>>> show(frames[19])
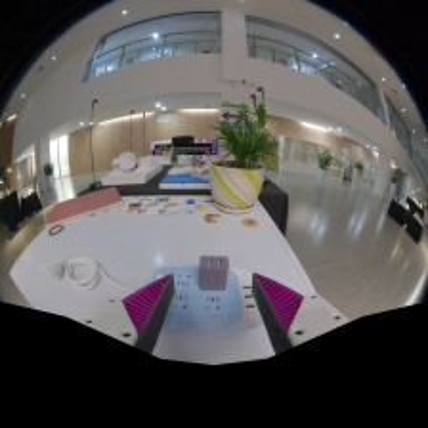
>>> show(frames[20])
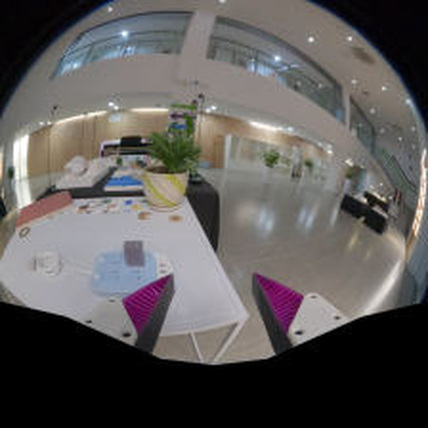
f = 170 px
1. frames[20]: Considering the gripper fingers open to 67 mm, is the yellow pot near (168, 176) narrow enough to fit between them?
no
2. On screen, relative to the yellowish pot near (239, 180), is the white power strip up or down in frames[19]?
down
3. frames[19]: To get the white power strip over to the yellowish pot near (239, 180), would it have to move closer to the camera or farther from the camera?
farther
